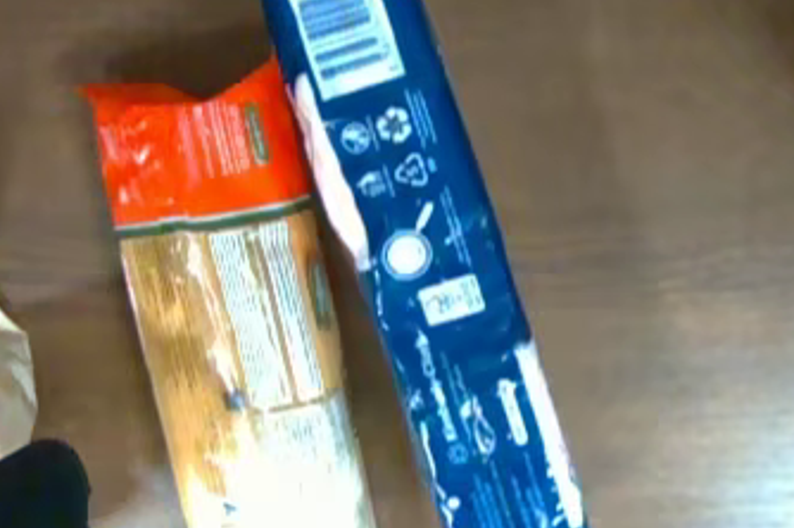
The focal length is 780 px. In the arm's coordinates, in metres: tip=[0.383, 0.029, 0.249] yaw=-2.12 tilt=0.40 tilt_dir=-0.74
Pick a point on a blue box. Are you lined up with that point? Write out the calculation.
Blue box: at (388, 143)
Going straight down, the gripper lands at: (466, 266)
Offset right in the picture ≈ -0.028 m
Offset up in the picture ≈ 0.044 m
Picture right, in the arm's axes = (cos(yaw), sin(yaw)) = (cos(-2.12), sin(-2.12)) = (-0.522, -0.853)
Picture up, in the arm's axes = (-sin(yaw), cos(yaw)) = (0.853, -0.522)
Move = offset right * picture right + offset up * picture up = -0.028 * (-0.522, -0.853) + 0.044 * (0.853, -0.522) = (0.052, 0.001) m
New position = tip + move = (0.383, 0.029) + (0.052, 0.001) = (0.435, 0.030) m
Length of the move = sqrt(0.052^2 + 0.001^2) = 0.052 m
Lined up (within 0.02 m)? 0.052 >= 0.02, so no
